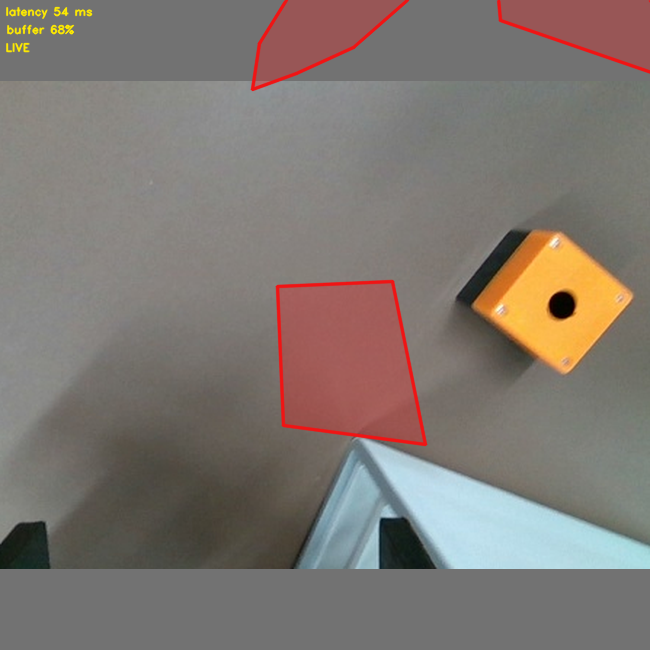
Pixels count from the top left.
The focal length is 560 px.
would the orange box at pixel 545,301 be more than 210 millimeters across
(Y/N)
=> N
